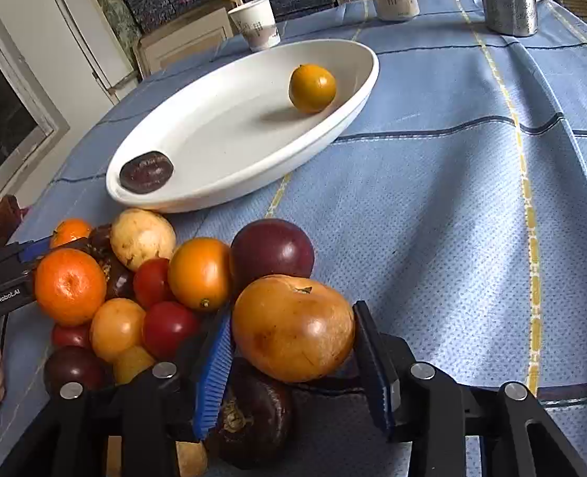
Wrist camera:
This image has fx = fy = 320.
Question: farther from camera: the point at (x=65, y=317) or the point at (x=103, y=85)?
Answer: The point at (x=103, y=85)

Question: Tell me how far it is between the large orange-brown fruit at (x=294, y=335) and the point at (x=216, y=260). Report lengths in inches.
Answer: Approx. 2.6 inches

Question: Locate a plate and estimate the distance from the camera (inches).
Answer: (x=215, y=132), 11.6 inches

